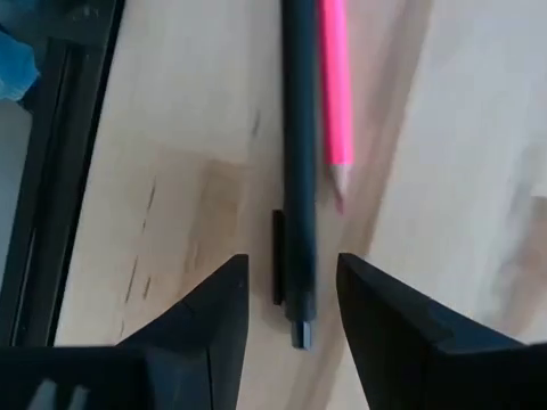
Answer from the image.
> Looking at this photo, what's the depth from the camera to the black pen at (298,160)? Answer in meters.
0.113m.
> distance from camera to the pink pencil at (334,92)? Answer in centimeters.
11.3cm.
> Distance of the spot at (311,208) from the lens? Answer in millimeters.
114mm.
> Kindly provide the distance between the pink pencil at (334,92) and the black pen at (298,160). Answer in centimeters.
2.3cm.
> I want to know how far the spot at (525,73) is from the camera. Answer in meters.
0.114m.
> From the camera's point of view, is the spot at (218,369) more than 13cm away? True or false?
False.
